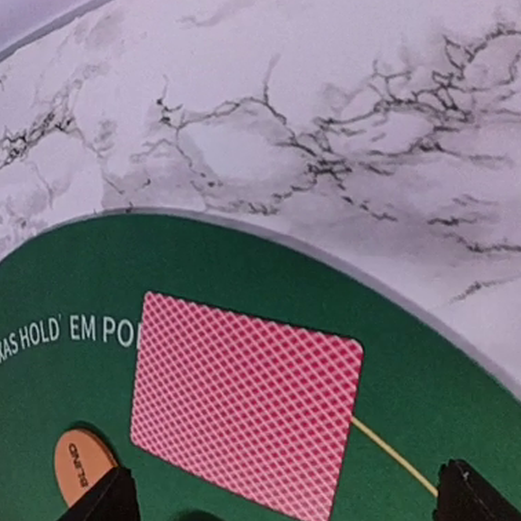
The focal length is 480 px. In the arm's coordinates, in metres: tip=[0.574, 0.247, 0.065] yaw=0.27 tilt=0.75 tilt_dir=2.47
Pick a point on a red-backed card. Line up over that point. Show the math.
Red-backed card: pixel (244, 399)
Spot straight below the gripper: (361, 443)
Gap right in the picture ≈ -0.040 m
Gap up in the picture ≈ 0.011 m
Picture right, in the arm's axes = (cos(yaw), sin(yaw)) = (cos(0.27), sin(0.27)) = (0.964, 0.267)
Picture up, in the arm's axes = (-sin(yaw), cos(yaw)) = (-0.267, 0.964)
Move = gap right × picture right + gap up × picture up = -0.040 × (0.964, 0.267) + 0.011 × (-0.267, 0.964) = (-0.041, 0.000) m
Target = tip + move = (0.574, 0.247) + (-0.041, 0.000) = (0.533, 0.247) m
Distance to move = √((-0.041)² + 0.000²) = 0.041 m
Lined up before moving (within 0.02 m)? 0.041 ≥ 0.02, so no
